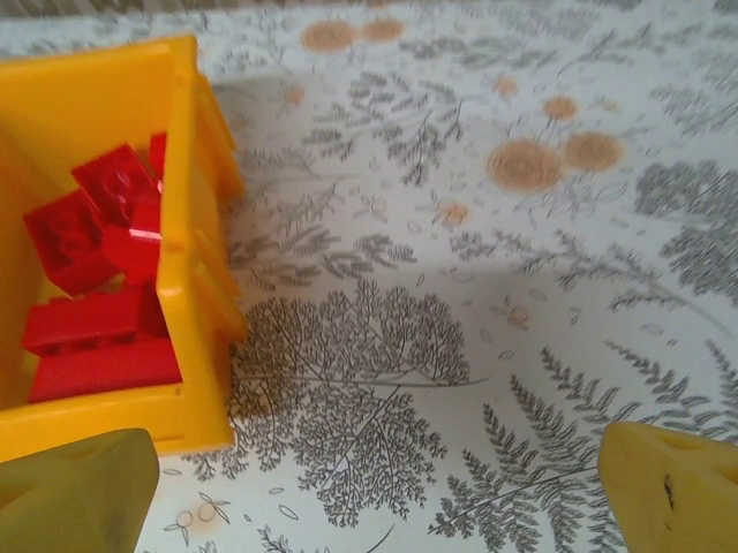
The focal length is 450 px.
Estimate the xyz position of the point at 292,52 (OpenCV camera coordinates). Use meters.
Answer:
(-0.058, -0.162, 0.324)

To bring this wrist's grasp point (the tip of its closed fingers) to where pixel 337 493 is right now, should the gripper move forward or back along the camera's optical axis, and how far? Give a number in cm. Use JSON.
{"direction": "forward", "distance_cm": 8.6}

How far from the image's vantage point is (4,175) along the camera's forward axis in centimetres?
22.1

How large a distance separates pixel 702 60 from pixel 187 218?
0.332m

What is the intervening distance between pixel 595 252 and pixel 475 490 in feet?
0.424

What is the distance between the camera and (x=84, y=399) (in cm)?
15.9

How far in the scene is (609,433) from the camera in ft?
0.299

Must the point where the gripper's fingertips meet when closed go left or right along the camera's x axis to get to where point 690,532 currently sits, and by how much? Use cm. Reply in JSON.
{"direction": "right", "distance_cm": 4.8}

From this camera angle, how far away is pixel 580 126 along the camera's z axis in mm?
268

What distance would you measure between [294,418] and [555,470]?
0.109 metres

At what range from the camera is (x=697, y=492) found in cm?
6.7

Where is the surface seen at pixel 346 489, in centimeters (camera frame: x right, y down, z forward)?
(-1.0, 8.5, 18.0)

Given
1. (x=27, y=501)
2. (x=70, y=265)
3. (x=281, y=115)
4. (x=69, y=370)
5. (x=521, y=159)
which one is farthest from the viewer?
(x=281, y=115)

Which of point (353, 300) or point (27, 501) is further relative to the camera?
point (353, 300)

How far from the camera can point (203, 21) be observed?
35.3cm

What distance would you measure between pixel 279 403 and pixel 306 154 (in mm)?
149

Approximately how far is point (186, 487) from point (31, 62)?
0.668 feet

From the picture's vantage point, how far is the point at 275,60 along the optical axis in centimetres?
32.1

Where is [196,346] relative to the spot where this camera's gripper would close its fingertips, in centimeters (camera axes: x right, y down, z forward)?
(-6.0, -1.2, 5.6)

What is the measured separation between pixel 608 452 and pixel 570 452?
3.98 inches

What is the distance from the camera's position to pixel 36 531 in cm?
6.2

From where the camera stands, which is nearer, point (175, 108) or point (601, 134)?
point (175, 108)

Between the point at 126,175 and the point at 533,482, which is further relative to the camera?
the point at 126,175

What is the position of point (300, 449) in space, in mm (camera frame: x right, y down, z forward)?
(-30, 73, 188)

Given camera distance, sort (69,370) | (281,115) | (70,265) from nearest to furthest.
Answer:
(69,370)
(70,265)
(281,115)

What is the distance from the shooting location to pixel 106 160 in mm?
230

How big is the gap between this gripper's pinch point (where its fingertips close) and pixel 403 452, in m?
0.100
